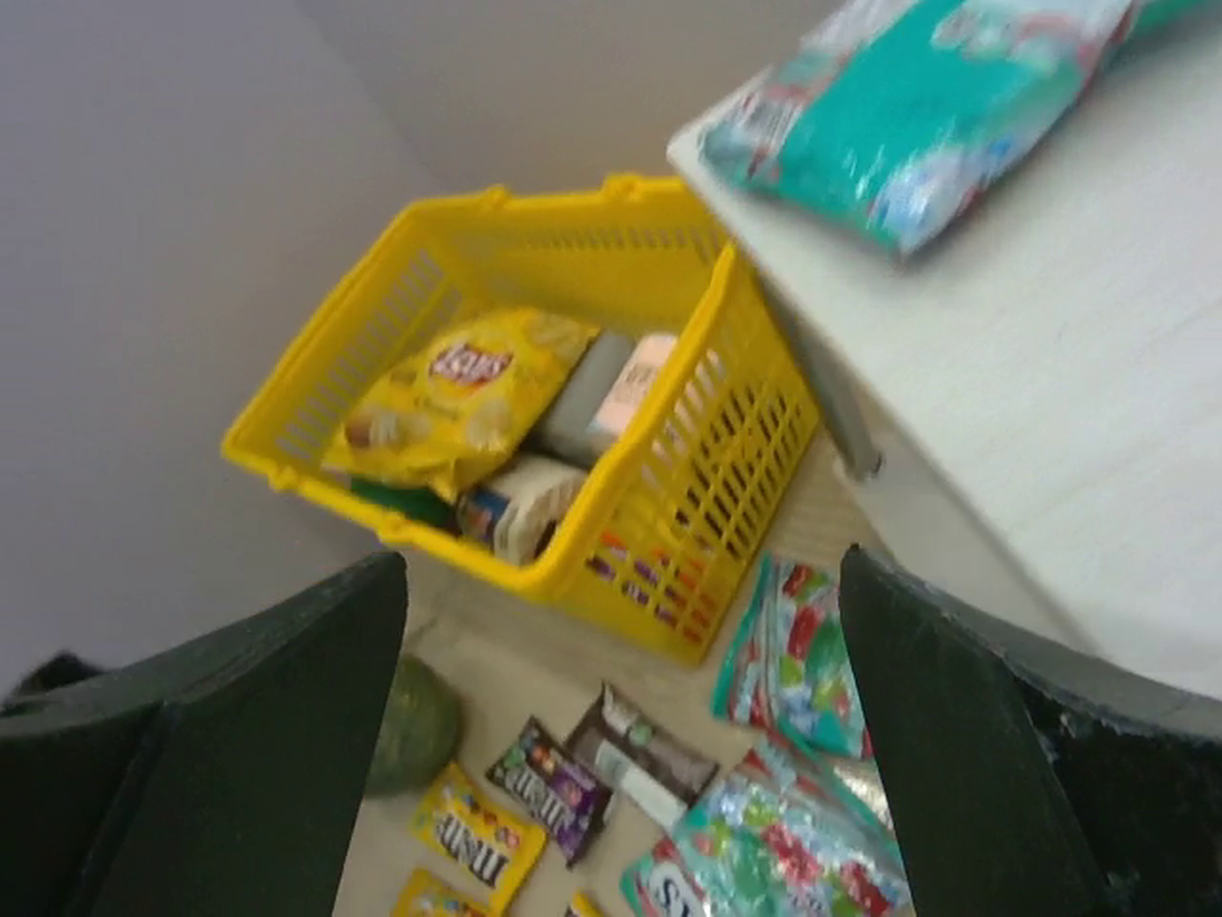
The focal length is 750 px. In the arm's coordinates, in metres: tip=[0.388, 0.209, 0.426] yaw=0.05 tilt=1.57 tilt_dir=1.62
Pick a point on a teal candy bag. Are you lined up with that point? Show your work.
Teal candy bag: at (909, 104)
Where the gripper would land, going straight down: (737, 677)
Offset right in the picture ≈ 0.089 m
Offset up in the picture ≈ 0.157 m
Picture right, in the arm's axes = (cos(yaw), sin(yaw)) = (cos(0.05), sin(0.05)) = (0.999, 0.050)
Picture up, in the arm's axes = (-sin(yaw), cos(yaw)) = (-0.050, 0.999)
Move = offset right × picture right + offset up × picture up = 0.089 × (0.999, 0.050) + 0.157 × (-0.050, 0.999) = (0.081, 0.161) m
Target = tip + move = (0.388, 0.209) + (0.081, 0.161) = (0.469, 0.370) m
Length of the move = √(0.081² + 0.161²) = 0.180 m
Lined up (within 0.02 m)? 0.180 ≥ 0.02, so no
